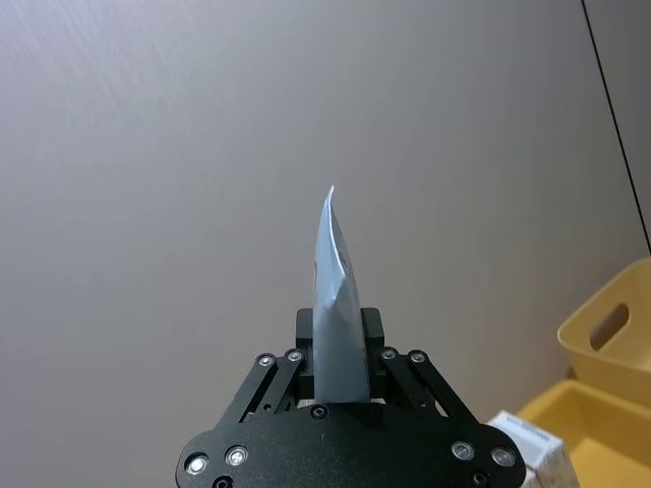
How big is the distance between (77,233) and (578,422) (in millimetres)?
499

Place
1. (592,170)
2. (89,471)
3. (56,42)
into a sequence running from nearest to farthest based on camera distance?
(56,42) < (89,471) < (592,170)

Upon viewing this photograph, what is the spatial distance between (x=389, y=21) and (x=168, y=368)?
1.140 ft

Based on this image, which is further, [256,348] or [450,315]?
[450,315]

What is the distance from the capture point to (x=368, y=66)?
0.351 meters

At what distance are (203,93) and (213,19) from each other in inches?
2.22

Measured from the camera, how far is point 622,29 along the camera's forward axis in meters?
0.469

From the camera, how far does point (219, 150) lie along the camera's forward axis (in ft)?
1.006

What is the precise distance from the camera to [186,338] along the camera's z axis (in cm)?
30.5

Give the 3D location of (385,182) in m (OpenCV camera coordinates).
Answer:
(0.055, -0.057, 0.363)

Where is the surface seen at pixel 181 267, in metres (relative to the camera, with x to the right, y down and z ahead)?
(-0.108, 0.017, 0.301)

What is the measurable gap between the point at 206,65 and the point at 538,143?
347 mm

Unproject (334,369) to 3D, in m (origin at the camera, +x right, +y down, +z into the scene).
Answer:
(0.003, 0.045, 0.145)

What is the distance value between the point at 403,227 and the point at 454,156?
0.297ft

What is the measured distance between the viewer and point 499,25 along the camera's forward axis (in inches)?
15.89

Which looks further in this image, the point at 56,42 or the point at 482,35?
the point at 482,35

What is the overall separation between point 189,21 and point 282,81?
7.9cm

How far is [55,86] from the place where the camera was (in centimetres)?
26.4

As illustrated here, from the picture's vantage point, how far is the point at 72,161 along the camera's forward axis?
0.887 feet

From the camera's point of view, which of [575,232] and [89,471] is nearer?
[89,471]

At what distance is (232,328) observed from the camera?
0.318 meters

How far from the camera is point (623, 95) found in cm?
47.7

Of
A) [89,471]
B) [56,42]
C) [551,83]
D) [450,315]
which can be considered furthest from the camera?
[551,83]
